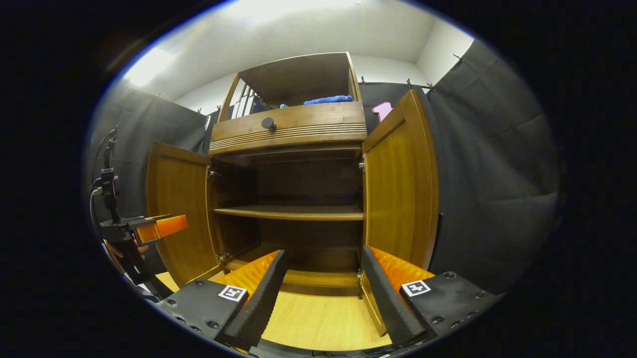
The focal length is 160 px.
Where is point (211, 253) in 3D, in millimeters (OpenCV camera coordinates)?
(-406, 301, 438)

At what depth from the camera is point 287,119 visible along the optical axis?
1.498 ft

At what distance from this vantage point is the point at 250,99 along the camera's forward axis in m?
0.59

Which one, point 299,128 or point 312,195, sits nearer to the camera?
point 299,128

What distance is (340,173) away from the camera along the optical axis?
2.699ft

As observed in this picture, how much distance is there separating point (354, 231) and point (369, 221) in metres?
0.49

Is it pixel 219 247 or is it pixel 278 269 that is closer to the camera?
pixel 278 269

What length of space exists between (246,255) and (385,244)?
26.58 inches

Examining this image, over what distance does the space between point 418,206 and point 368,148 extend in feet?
0.84

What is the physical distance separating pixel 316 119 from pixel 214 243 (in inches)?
24.59

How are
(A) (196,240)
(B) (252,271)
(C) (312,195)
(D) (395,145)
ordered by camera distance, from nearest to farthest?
1. (B) (252,271)
2. (D) (395,145)
3. (A) (196,240)
4. (C) (312,195)

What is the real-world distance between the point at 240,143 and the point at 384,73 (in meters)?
1.51

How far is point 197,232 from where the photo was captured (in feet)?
1.30

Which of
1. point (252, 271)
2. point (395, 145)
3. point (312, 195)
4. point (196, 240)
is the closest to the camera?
point (252, 271)

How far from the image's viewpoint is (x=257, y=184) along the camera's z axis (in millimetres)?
846

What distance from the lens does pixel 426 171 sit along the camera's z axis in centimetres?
14.5

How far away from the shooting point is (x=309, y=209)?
1.909 ft

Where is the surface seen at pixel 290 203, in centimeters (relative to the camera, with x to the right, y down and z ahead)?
(-15.8, 12.4, 83.9)

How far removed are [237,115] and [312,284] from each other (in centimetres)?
85.3

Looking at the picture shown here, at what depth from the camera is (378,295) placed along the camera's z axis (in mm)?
76

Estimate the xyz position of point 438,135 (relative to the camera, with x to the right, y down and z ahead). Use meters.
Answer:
(0.892, -0.399, 0.892)

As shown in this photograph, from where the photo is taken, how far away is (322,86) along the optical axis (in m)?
0.76

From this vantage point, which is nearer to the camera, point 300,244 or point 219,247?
point 219,247
